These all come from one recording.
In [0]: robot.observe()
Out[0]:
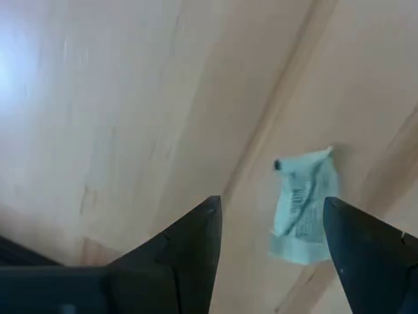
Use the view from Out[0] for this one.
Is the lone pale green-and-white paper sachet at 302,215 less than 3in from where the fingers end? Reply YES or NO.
YES
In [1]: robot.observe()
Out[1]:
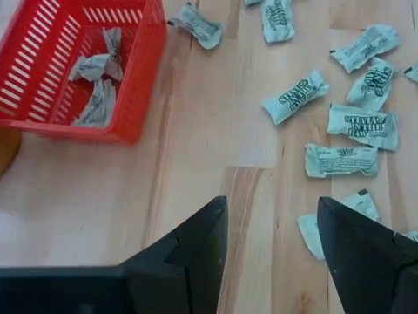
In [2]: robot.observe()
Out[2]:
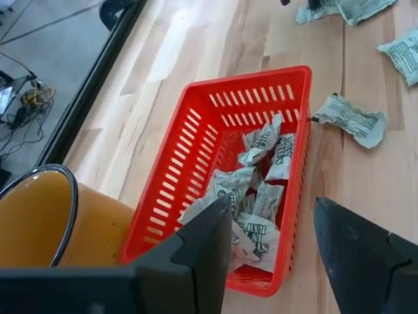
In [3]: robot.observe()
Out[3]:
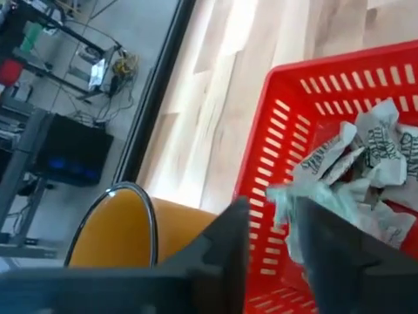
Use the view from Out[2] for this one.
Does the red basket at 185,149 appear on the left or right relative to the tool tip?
left
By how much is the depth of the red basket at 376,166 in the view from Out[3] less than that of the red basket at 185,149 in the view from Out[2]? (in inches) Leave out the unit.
3.0
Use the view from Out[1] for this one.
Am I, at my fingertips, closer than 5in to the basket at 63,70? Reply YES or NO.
NO
